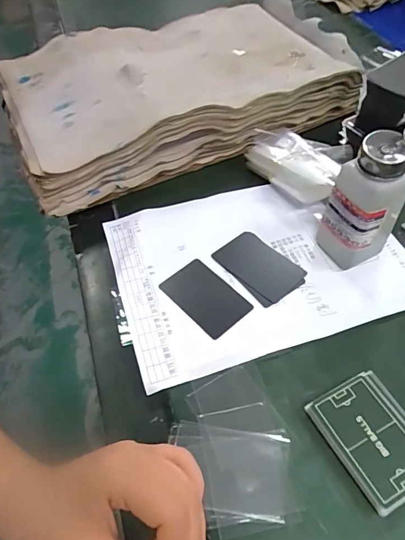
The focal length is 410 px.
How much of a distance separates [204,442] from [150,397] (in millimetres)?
61

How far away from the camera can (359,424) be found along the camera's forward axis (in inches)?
12.11

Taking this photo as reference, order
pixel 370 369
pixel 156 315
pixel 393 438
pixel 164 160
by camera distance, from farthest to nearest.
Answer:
pixel 164 160 > pixel 156 315 > pixel 370 369 > pixel 393 438

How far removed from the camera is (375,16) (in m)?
0.820

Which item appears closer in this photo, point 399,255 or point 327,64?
point 399,255

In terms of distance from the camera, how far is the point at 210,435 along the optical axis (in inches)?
12.61

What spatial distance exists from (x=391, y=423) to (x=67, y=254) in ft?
4.456

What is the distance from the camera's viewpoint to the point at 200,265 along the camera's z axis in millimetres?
427

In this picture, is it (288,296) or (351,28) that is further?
(351,28)

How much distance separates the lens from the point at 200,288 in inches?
16.13

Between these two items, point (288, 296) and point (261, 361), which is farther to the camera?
point (288, 296)

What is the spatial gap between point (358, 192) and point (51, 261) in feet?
4.303

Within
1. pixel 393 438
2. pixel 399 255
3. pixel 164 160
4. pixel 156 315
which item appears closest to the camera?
pixel 393 438

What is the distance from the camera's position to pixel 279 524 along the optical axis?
0.278m

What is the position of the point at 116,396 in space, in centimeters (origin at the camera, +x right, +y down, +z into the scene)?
(-7.5, 11.1, 35.0)

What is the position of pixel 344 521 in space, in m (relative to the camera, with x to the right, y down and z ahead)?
(0.099, 0.177, 0.276)

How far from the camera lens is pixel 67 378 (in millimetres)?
1197

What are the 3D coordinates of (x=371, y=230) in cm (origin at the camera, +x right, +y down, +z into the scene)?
(15.6, -3.5, 37.6)

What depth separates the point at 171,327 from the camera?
0.381 m

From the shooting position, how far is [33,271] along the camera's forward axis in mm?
1458

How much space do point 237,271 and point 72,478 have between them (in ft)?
0.820

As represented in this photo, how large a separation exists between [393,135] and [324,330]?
0.585 ft

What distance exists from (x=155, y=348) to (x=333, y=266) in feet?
0.668
